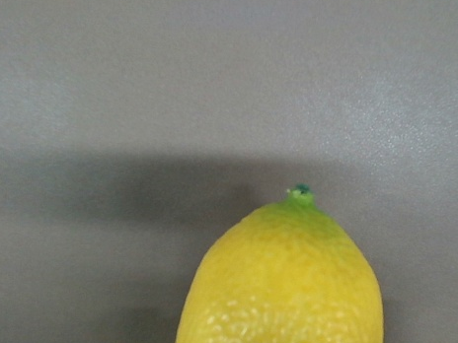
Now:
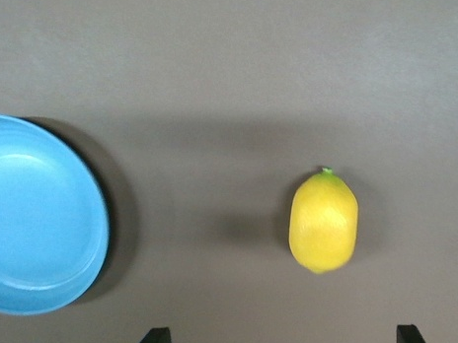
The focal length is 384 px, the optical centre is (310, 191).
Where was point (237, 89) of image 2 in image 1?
[138, 20]
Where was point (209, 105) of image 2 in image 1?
[77, 52]
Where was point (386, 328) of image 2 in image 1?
out of view
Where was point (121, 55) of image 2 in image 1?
out of view
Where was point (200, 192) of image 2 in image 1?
[48, 237]
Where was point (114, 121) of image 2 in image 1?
out of view
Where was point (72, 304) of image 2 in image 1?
out of view
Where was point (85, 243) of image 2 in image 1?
out of view
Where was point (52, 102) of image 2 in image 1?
out of view
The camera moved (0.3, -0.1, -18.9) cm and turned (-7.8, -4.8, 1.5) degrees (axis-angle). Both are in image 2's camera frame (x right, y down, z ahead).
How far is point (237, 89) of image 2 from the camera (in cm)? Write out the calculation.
In image 1: (138, 20)
Lens distortion: small
Without the rotation = (138, 20) rotated by (7.8, 4.8, -1.5) degrees = (159, -35)
Shift in y = -35 - 89 = -124 px
Pixels from centre = -35 - 191 = -226 px
Depth = (focal length × move down - pixels from centre × move ahead) / shift = (384 × (-0.1) - (-226) × (-18.9)) / (-124) = (-38.4 - 4271.4) / (-124) = -4309.8 / (-124) = 34.8 cm
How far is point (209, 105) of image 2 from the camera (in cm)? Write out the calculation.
In image 1: (77, 52)
Lens distortion: small
Without the rotation = (77, 52) rotated by (7.8, 4.8, -1.5) degrees = (103, 4)
Shift in x = 103 - 209 = -106 px
Pixels from centre = 103 - 310 = -207 px
Depth = (focal length × move right - pixels from centre × move ahead) / shift = (384 × 0.3 - (-207) × (-18.9)) / (-106) = (115.2 - 3912.3) / (-106) = -3797.1 / (-106) = 35.8 cm
